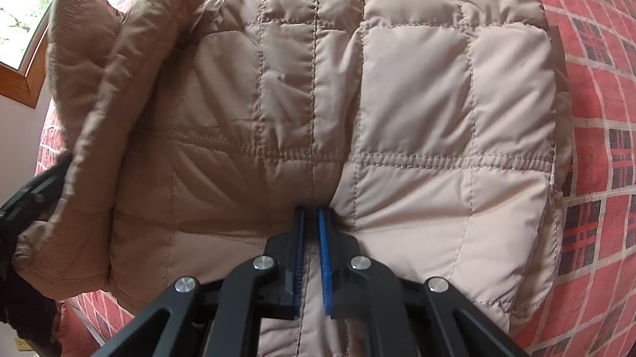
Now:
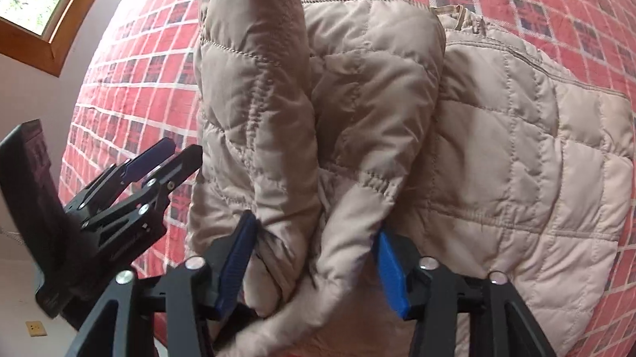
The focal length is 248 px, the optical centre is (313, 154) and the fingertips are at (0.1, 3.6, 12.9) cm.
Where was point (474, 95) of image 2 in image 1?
[229, 20]
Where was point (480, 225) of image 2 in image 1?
[228, 154]
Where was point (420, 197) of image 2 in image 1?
[167, 128]
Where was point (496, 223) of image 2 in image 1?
[248, 151]
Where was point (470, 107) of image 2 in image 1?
[222, 34]
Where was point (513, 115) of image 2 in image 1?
[263, 20]
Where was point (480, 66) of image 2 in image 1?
out of view
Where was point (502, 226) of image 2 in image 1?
[257, 154]
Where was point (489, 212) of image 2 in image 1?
[235, 136]
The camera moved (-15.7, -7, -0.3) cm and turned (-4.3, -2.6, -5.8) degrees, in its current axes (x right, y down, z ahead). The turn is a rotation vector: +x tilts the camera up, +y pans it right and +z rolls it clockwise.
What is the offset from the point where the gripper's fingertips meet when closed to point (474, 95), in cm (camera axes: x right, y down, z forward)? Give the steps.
Match in image 1: (229, 20)
Lens distortion: too large to triangulate
Estimated depth ≈ 15.5 cm
Right of the camera ≈ 12.1 cm
Down from the camera ≈ -4.5 cm
Offset = (right, down, depth) - fingertips = (12.1, -4.5, 15.5) - (0.1, 3.6, 12.9) = (12.0, -8.1, 2.6) cm
Between the fingers? no
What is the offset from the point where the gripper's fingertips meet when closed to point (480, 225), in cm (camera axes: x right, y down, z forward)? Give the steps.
Match in image 1: (228, 154)
Lens distortion: too large to triangulate
Estimated depth ≈ 14.1 cm
Right of the camera ≈ 11.8 cm
Down from the camera ≈ 5.0 cm
Offset = (right, down, depth) - fingertips = (11.8, 5.0, 14.1) - (0.1, 3.6, 12.9) = (11.7, 1.4, 1.2) cm
Between the fingers? no
